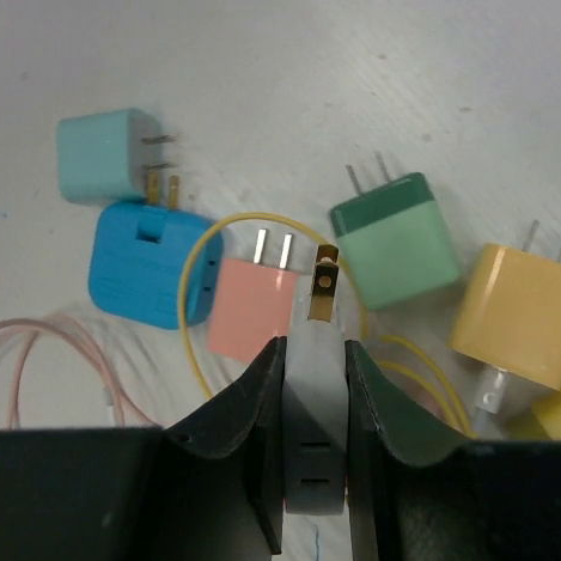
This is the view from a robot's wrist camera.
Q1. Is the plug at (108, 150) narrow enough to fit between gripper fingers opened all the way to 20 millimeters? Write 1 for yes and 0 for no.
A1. 0

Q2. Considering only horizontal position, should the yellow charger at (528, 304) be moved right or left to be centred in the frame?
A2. Left

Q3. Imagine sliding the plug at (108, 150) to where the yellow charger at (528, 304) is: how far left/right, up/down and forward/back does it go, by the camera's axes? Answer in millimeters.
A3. Right: 171 millimeters / down: 71 millimeters / back: 53 millimeters

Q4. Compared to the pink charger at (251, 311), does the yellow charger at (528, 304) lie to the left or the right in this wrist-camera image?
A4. Right

